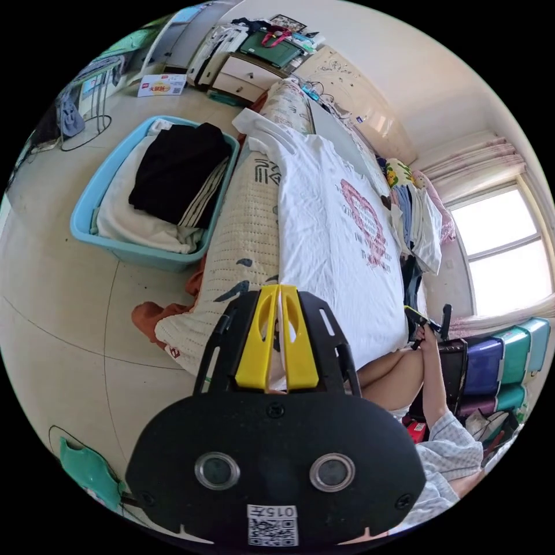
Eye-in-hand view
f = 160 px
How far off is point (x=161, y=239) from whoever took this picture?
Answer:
0.338 metres
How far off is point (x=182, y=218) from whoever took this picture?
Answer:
0.379 metres
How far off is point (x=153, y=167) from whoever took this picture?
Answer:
0.290 metres
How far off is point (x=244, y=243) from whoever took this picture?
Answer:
0.210 metres
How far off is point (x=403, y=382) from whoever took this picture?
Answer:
0.413 metres
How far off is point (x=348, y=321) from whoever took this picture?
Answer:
0.257 metres
